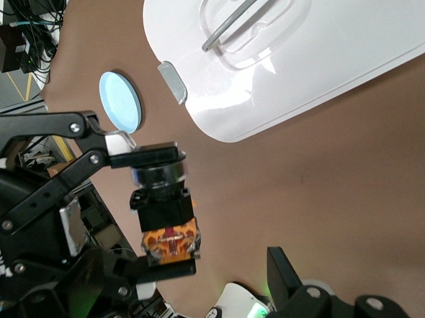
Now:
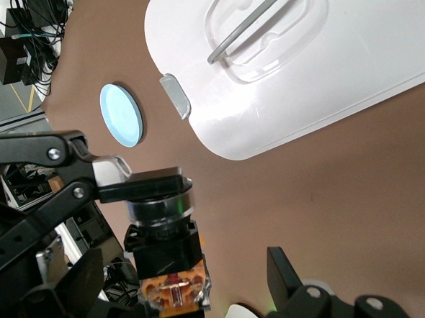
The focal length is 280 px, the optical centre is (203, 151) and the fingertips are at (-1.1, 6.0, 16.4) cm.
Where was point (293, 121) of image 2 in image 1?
[282, 104]
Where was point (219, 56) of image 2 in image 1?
[213, 44]
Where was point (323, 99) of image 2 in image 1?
[308, 83]
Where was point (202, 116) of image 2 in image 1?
[197, 101]
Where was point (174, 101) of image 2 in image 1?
[172, 87]
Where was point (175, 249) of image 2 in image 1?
[172, 207]
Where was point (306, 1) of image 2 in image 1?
out of view
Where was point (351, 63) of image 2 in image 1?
[332, 50]
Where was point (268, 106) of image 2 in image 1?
[258, 91]
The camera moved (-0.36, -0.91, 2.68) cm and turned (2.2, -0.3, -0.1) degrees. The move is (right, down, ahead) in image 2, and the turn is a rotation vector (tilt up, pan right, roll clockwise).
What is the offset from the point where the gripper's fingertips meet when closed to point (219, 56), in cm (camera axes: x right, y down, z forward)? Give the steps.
In image 1: (213, 44)
Lens distortion: small
Without the rotation = (213, 44) rotated by (-2.2, 0.3, 0.1) degrees = (214, 56)
Disparity in x = 214 - 219 = -5 px, too small to triangulate
Depth by eye ~ 30.6 cm
Right of the camera = (x - centre x) * depth / focal length = (219 - 203) * 30.6 / 280 = 1.7 cm
Down from the camera = (y - centre y) * depth / focal length = (56 - 151) * 30.6 / 280 = -10.4 cm
From the fingertips = (right, down, depth) - fingertips = (1.7, -10.4, 30.6) - (-1.1, 6.0, 16.4) = (2.8, -16.4, 14.2) cm
Between the fingers? no
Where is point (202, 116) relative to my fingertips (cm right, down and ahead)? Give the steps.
In image 1: (197, 101)
Lens distortion: small
Without the rotation = (197, 101) rotated by (-2.2, 0.3, 0.1) degrees = (199, 112)
Disparity in y = 112 - 116 = -4 px, too small to triangulate
Depth by eye ~ 36.4 cm
Right of the camera = (x - centre x) * depth / focal length = (202 - 203) * 36.4 / 280 = -0.1 cm
Down from the camera = (y - centre y) * depth / focal length = (116 - 151) * 36.4 / 280 = -4.5 cm
From the fingertips = (right, down, depth) - fingertips = (-0.1, -4.5, 36.4) - (-1.1, 6.0, 16.4) = (1.0, -10.5, 20.0) cm
Between the fingers? no
